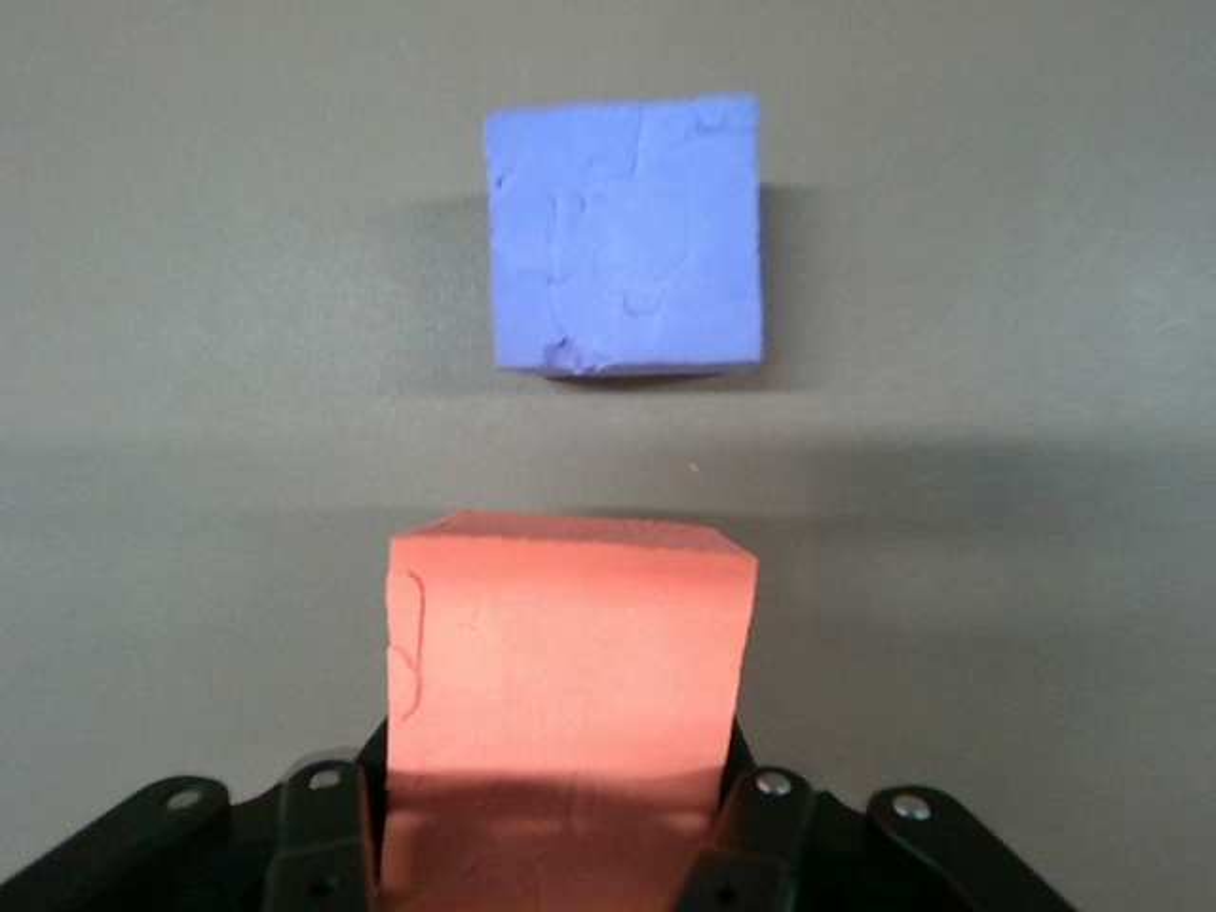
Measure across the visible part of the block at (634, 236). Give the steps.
Actual size ≈ 6.1 cm
Endpoints: (491, 240), (759, 233)
Size in pixels = √((759 - 491)² + (240 - 233)²) = 268 px
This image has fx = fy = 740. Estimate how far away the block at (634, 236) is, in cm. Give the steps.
Distance = focal length × actual size / size in pixels = 740 × 6.1 / 268 = 16.8 cm
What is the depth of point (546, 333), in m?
0.17
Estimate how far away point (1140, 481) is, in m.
0.22
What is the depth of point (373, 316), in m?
0.23
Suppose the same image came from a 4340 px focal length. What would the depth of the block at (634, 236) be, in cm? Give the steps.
Distance = focal length × actual size / size in pixels = 4340 × 6.1 / 268 = 98.8 cm
